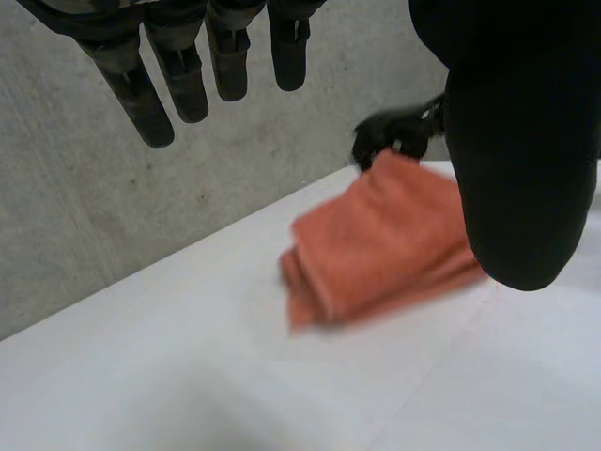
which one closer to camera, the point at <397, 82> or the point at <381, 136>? the point at <381, 136>
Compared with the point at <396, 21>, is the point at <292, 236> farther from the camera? no
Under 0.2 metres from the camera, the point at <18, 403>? no
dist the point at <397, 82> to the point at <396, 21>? 0.170 metres
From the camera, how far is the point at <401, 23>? 1.090 metres
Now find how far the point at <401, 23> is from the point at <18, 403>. 1.218 metres
